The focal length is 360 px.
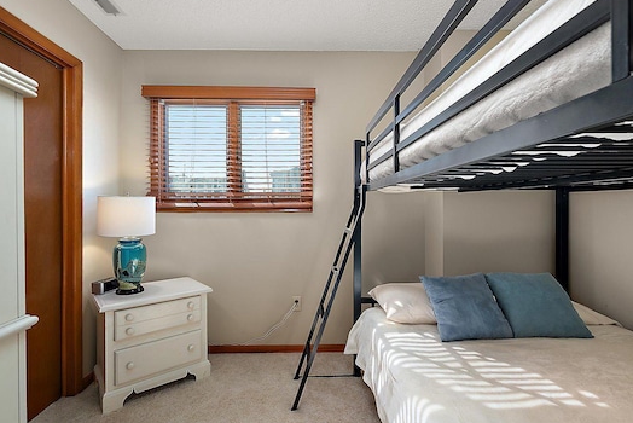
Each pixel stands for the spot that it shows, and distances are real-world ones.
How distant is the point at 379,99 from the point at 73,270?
2663mm

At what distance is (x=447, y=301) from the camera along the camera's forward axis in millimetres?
2014

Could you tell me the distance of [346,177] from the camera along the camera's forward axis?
10.2 feet

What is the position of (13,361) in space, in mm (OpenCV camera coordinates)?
(-740, 368, 850)

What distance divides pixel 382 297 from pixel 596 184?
154 centimetres

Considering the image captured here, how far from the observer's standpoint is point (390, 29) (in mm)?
2746

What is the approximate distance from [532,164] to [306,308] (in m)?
2.28

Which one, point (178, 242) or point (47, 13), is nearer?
point (47, 13)

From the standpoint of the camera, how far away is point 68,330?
233 cm

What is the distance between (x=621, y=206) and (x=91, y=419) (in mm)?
3471

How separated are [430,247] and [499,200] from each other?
638mm

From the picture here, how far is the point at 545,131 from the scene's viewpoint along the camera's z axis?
685mm

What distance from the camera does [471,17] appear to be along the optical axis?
104 inches

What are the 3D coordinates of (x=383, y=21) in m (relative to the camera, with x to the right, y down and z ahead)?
(0.48, -1.36, 2.63)

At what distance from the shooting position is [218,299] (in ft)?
9.98

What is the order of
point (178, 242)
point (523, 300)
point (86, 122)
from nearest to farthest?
point (523, 300), point (86, 122), point (178, 242)

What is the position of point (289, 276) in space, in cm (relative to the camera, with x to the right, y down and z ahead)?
(-24, 56, 308)

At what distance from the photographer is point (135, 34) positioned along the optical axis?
9.04ft

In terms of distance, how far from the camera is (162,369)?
2.36 meters

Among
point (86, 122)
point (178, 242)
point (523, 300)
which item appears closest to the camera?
point (523, 300)

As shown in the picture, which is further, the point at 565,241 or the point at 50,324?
the point at 565,241

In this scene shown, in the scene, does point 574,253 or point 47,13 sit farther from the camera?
point 574,253

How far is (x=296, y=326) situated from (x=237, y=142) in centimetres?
166
